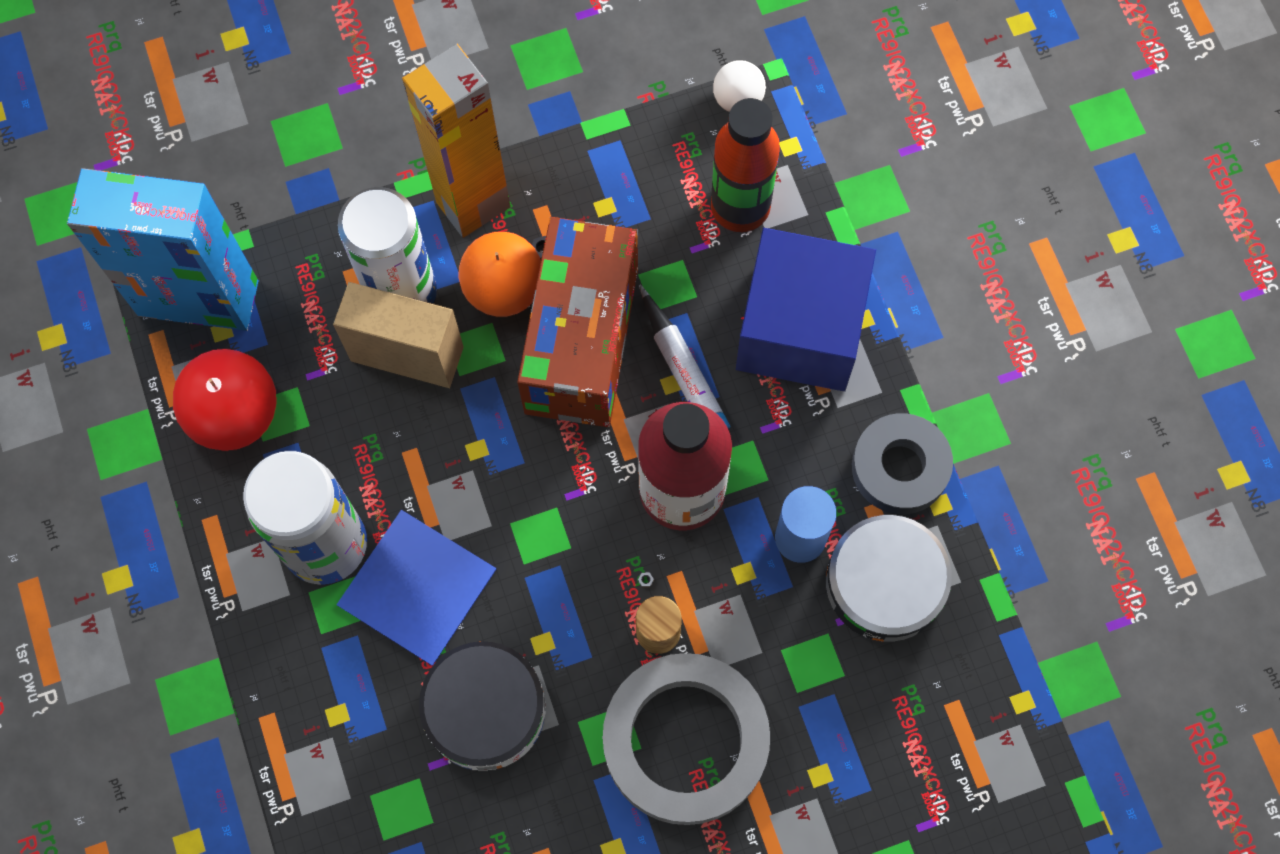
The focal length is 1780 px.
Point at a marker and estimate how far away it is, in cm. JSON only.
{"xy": [680, 358], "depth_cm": 129.7}
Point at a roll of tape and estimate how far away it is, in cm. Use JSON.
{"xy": [913, 439], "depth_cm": 127.7}
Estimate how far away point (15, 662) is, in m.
2.075
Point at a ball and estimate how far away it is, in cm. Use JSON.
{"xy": [738, 84], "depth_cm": 134.1}
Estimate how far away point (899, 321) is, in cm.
219.4
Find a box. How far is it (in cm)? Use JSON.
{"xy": [399, 334], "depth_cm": 124.0}
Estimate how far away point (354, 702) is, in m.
1.242
